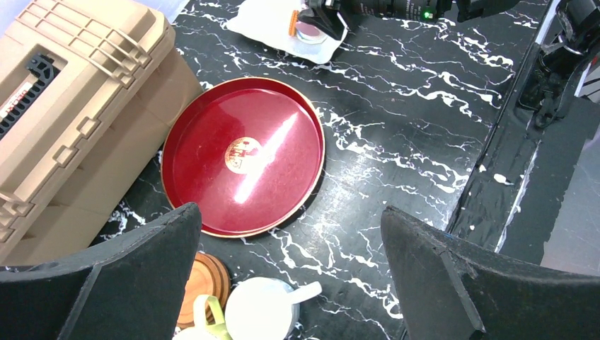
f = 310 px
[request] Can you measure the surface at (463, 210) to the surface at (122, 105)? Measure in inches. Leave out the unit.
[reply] 21.1
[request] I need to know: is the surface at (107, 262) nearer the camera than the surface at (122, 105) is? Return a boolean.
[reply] true
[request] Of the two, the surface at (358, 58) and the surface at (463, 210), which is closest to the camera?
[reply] surface at (463, 210)
